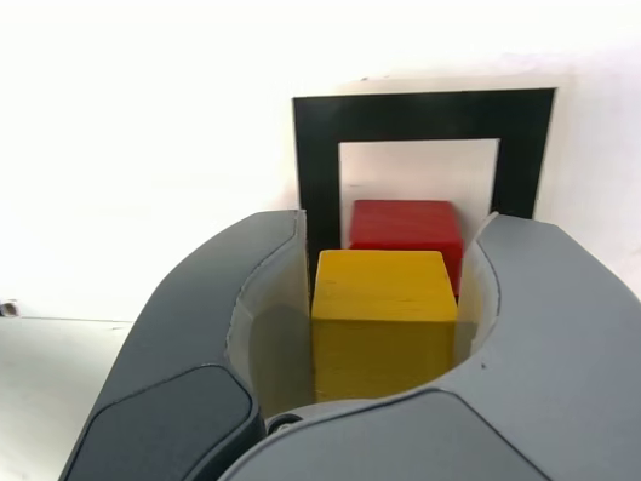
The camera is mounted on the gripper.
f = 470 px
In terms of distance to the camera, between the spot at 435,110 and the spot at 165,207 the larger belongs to the spot at 165,207.
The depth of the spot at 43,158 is 20.9cm.
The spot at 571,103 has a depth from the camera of 17.9cm.
